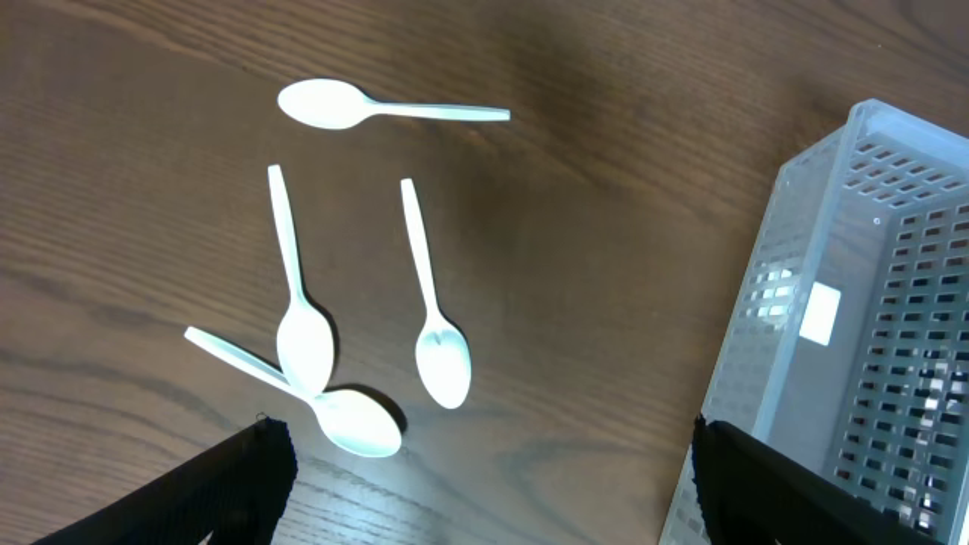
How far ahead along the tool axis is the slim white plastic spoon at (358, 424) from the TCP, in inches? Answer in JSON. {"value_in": 7.3}
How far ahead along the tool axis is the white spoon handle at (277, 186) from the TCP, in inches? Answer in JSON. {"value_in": 10.9}
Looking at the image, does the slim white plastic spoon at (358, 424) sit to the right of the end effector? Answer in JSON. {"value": false}
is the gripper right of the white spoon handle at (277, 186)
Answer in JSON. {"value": true}
